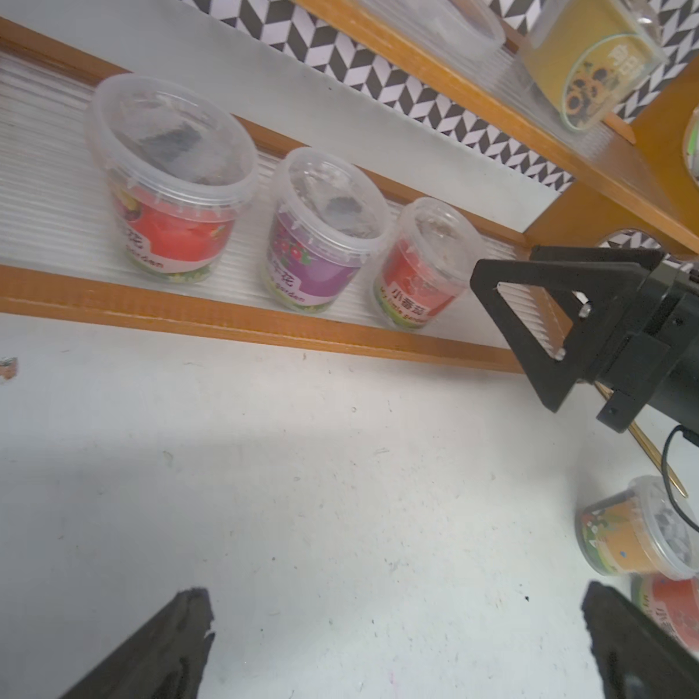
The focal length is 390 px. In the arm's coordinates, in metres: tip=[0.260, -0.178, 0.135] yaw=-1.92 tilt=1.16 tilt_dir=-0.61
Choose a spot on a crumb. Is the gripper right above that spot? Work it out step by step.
Crumb: at (4, 369)
Where the gripper would land: (246, 632)
Error right in the picture ≈ -0.128 m
Error up in the picture ≈ 0.091 m
Picture right, in the arm's axes = (cos(yaw), sin(yaw)) = (cos(-1.92), sin(-1.92)) = (-0.342, -0.940)
Picture up, in the arm's axes = (-sin(yaw), cos(yaw)) = (0.940, -0.342)
Move = error right × picture right + error up × picture up = -0.128 × (-0.342, -0.940) + 0.091 × (0.940, -0.342) = (0.129, 0.089) m
New position = tip + move = (0.260, -0.178) + (0.129, 0.089) = (0.389, -0.089) m
Distance to move = √(0.129² + 0.089²) = 0.157 m
Lined up (within 0.02 m)? 0.157 ≥ 0.02, so no
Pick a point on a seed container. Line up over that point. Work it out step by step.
Seed container: at (426, 259)
Where the gripper would land: (246, 632)
Error right in the picture ≈ 0.056 m
Error up in the picture ≈ 0.188 m
Picture right, in the arm's axes = (cos(yaw), sin(yaw)) = (cos(-1.92), sin(-1.92)) = (-0.342, -0.940)
Picture up, in the arm's axes = (-sin(yaw), cos(yaw)) = (0.940, -0.342)
Move = error right × picture right + error up × picture up = 0.056 × (-0.342, -0.940) + 0.188 × (0.940, -0.342) = (0.158, -0.117) m
New position = tip + move = (0.260, -0.178) + (0.158, -0.117) = (0.418, -0.295) m
Distance to move = √(0.158² + (-0.117)²) = 0.197 m
Lined up to begin with (within 0.02 m)? 0.197 ≥ 0.02, so no
